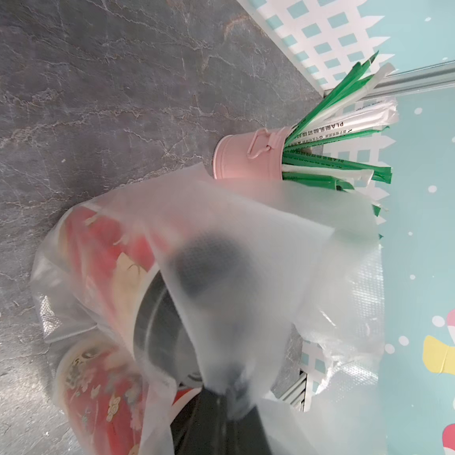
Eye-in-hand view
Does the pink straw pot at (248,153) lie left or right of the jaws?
Right for the pink straw pot at (248,153).
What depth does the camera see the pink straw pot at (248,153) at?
Roughly 34.5 centimeters from the viewpoint.
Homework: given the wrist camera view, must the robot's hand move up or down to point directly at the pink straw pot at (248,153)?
Shift up.
